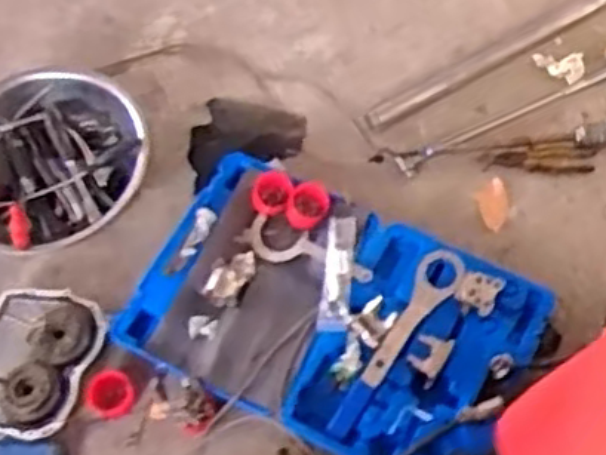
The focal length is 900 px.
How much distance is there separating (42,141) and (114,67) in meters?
0.232

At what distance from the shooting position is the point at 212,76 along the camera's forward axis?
6.131ft

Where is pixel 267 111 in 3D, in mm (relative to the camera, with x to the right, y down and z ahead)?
(-67, -229, 1803)

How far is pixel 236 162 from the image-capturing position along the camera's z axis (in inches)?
67.24

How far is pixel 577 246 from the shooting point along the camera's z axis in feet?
5.289

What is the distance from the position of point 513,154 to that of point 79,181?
0.800m

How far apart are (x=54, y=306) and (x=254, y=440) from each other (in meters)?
0.421

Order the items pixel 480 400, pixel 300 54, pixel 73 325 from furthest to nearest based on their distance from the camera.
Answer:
pixel 300 54 > pixel 73 325 > pixel 480 400

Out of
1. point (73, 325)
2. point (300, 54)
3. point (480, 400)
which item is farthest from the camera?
point (300, 54)

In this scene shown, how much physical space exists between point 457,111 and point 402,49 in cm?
19.3

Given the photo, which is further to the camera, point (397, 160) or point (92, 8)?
point (92, 8)

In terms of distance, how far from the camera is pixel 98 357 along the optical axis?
159.3cm

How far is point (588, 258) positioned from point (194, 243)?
71.1cm

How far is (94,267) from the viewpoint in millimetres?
1791

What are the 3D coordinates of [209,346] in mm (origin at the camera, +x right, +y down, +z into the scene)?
(-153, 199, 1576)

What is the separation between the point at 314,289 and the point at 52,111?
2.062 feet

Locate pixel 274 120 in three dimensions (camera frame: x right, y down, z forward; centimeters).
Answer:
(-5.2, -20.9, 178.5)

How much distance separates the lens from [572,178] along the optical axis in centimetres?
165.2

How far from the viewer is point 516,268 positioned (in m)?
1.611

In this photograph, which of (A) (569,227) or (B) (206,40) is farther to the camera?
(B) (206,40)

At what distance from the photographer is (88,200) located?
1730 mm

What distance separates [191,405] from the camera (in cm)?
151.5

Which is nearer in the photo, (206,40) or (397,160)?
(397,160)
